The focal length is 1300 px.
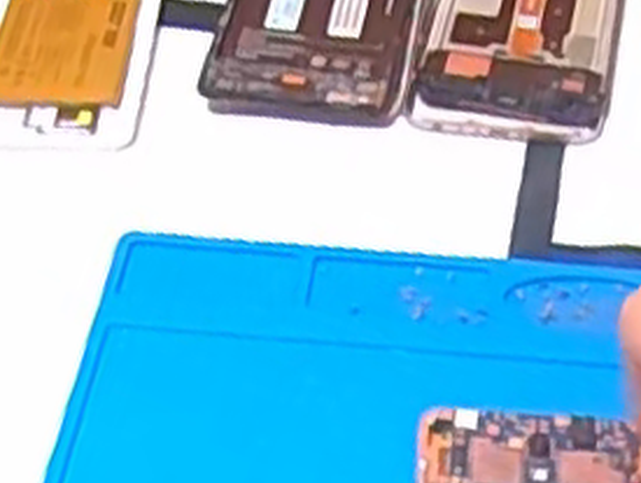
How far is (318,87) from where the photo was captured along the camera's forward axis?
19.45 inches

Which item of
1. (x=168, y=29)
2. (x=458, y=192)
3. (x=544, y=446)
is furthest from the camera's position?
(x=168, y=29)

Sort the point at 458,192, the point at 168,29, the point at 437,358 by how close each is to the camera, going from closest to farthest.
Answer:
1. the point at 437,358
2. the point at 458,192
3. the point at 168,29

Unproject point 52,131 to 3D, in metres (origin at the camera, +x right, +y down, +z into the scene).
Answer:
(-0.100, -0.040, 0.490)

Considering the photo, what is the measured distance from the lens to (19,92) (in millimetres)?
504

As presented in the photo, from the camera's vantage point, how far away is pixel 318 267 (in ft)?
1.449

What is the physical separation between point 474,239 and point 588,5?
4.75 inches

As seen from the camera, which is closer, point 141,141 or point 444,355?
point 444,355

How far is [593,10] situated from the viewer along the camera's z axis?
0.529 metres

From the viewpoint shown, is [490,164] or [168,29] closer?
[490,164]

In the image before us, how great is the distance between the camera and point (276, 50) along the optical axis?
50.9cm

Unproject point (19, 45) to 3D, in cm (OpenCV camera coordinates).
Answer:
(-11.8, -7.7, 52.2)

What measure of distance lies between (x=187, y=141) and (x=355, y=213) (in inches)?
2.75

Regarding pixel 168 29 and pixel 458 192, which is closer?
pixel 458 192

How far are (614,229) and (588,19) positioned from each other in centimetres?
10.9

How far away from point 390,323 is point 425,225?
0.063 m

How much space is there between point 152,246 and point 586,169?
0.157m

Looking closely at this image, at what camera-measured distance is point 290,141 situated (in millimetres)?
493

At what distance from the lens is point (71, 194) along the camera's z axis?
474 mm

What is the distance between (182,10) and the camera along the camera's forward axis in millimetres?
548

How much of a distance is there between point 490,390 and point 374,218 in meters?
0.095

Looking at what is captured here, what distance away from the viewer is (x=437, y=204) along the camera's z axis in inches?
18.93

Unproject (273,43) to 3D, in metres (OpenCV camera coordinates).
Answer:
(-0.018, -0.076, 0.512)
